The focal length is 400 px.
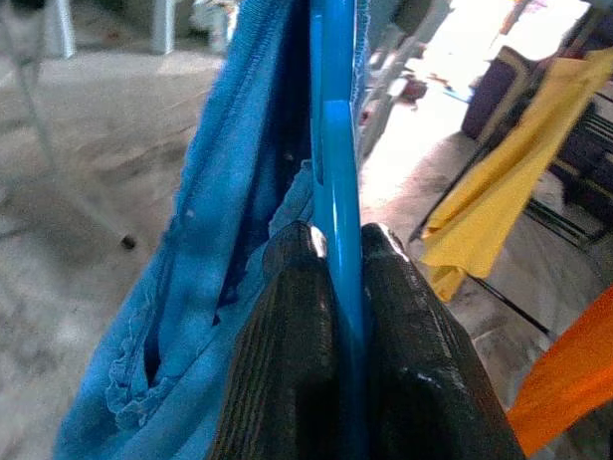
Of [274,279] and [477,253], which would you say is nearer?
[274,279]

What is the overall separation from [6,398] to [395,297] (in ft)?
2.93

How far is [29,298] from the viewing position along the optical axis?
32.92 inches

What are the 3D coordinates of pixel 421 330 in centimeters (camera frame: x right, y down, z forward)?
(1.7, 1.5, 6.1)

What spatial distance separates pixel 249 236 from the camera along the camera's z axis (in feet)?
0.47

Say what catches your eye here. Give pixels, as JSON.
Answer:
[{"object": "blue hanger", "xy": [336, 139]}]

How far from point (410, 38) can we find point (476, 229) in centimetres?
60.2

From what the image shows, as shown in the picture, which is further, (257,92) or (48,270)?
(48,270)

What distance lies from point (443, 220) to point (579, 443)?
0.63m

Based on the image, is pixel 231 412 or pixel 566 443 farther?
pixel 566 443

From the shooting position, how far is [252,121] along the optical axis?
0.12 meters

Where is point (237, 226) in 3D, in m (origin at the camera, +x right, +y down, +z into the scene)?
(-0.024, -0.001, 0.138)

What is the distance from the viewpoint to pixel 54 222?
3.098 ft

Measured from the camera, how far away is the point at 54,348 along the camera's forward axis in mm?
791

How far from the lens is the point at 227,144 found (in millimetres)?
129

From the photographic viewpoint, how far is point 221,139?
0.13 metres

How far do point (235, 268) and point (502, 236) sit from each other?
0.76m

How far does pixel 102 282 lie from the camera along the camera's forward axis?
0.89m
